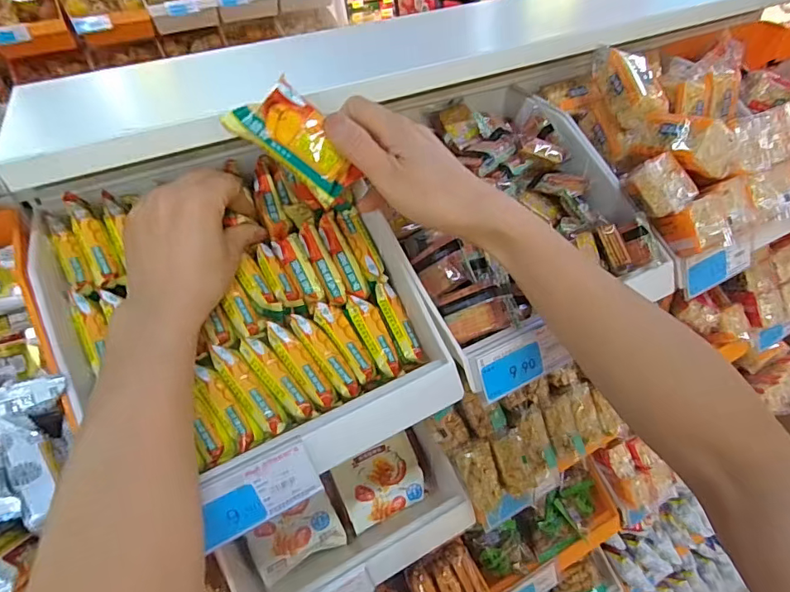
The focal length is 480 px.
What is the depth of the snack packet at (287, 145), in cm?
31.4
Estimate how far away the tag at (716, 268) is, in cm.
44.2
